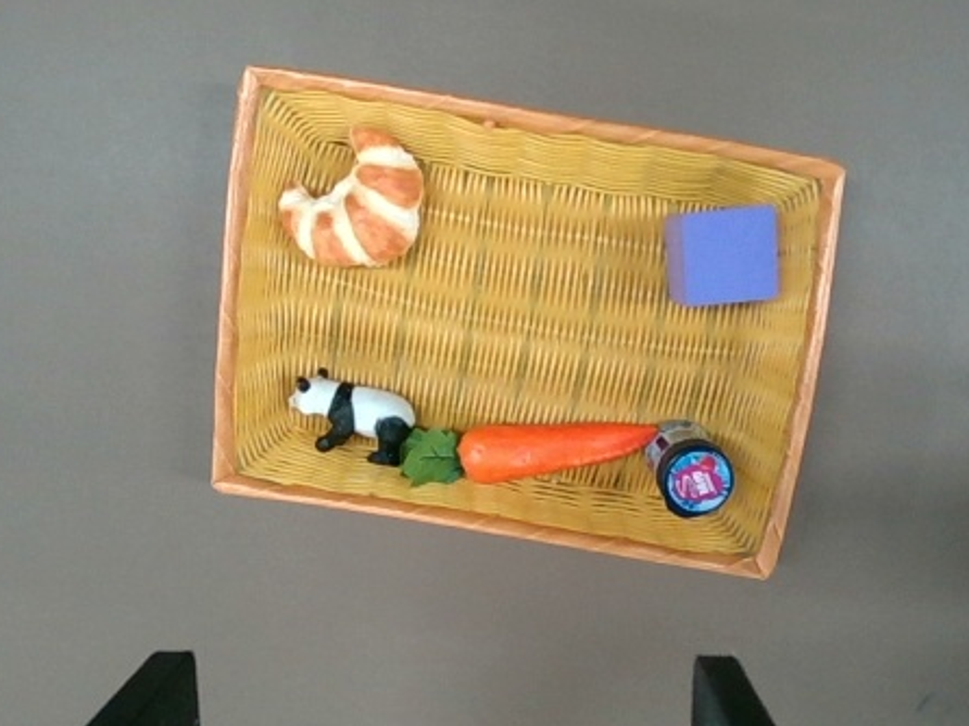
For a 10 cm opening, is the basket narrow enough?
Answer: No
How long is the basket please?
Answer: 39.8 cm
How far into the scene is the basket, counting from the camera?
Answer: 61.7 cm
